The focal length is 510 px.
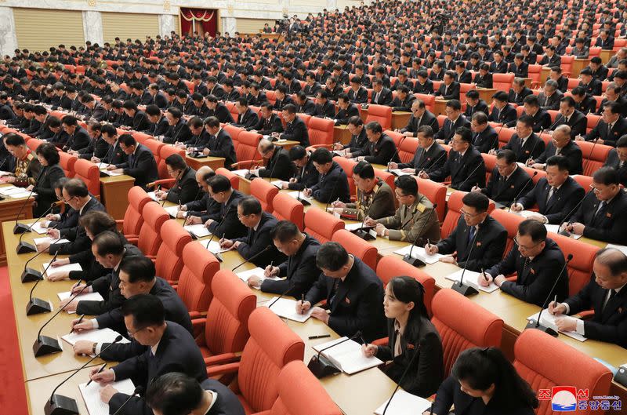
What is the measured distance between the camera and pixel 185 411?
1.62m

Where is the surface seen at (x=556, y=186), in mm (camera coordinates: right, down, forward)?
(1893, -165, 3967)

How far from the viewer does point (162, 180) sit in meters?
5.27

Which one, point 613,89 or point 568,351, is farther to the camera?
point 613,89

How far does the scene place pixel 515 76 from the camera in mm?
9203

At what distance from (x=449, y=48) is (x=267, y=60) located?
456 cm

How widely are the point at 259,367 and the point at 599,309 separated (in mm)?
1773

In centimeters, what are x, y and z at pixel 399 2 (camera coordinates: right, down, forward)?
(324, -773, 1928)

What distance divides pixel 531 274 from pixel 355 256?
1011 mm

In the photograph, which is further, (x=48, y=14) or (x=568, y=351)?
(x=48, y=14)

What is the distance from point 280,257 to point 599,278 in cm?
195

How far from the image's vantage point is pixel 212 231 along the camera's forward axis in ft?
12.9

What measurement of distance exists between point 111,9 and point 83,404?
1706 cm

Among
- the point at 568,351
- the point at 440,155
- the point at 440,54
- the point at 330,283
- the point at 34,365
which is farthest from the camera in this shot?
the point at 440,54

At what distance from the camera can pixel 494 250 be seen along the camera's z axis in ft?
10.8

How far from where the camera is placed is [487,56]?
36.2ft

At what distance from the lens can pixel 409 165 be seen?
216 inches

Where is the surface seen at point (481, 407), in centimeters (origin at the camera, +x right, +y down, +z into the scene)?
(61, 73, 186)

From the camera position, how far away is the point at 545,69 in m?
9.38

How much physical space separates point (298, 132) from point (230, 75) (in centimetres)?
501

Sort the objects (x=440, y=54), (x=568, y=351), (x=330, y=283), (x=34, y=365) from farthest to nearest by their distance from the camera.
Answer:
(x=440, y=54) > (x=330, y=283) > (x=34, y=365) > (x=568, y=351)

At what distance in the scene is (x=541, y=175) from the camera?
435 cm
